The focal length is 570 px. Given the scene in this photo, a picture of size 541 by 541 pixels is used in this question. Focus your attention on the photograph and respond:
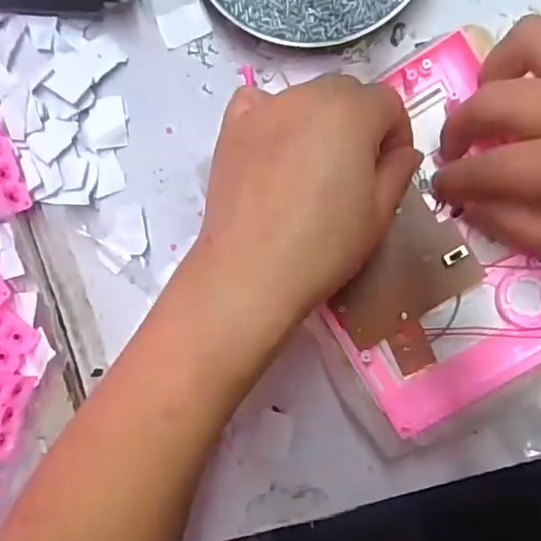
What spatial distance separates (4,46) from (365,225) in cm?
25.2

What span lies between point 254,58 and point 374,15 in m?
0.071

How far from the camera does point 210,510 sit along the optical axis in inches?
13.80

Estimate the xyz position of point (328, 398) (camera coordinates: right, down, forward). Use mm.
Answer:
(36, 77, 343)

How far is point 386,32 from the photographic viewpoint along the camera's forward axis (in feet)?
1.065

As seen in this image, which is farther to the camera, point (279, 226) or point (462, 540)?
point (462, 540)

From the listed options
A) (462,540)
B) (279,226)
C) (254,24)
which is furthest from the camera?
(462,540)

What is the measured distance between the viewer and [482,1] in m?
0.317

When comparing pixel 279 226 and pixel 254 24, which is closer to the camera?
pixel 279 226

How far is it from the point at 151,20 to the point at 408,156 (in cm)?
17.9

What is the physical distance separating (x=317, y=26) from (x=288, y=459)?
0.827 ft

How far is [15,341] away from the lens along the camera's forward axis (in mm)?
328

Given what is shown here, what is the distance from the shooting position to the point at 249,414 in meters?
0.348

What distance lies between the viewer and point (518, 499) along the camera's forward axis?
1.277 ft

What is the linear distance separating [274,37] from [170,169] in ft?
0.316

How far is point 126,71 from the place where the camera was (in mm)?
344

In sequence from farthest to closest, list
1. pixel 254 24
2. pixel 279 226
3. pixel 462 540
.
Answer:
pixel 462 540, pixel 254 24, pixel 279 226

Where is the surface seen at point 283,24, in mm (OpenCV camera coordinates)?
(8, -136, 320)

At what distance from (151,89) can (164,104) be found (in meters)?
0.012

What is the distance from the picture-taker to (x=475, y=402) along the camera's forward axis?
293 mm

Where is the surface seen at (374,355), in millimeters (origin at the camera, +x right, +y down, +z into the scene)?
(56, 46, 304)

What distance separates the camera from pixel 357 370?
295 mm
